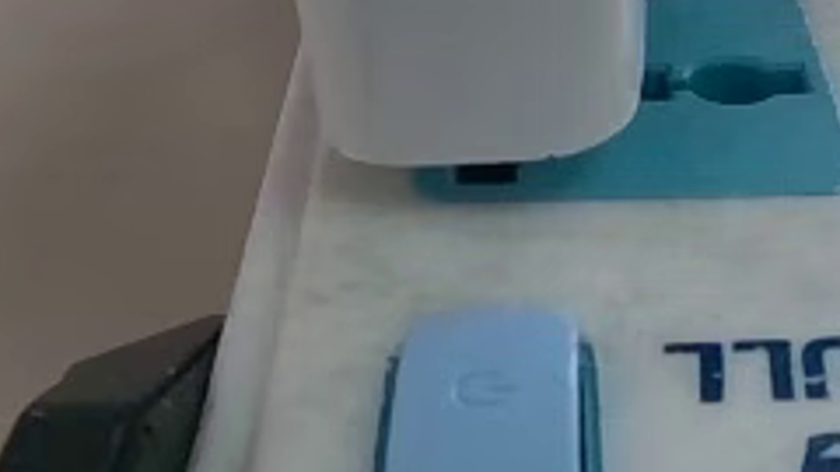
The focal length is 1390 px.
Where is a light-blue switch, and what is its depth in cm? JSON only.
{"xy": [484, 400], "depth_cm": 7.8}
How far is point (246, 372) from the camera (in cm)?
8.8
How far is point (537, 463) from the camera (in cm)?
7.4
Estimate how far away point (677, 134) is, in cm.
10.4
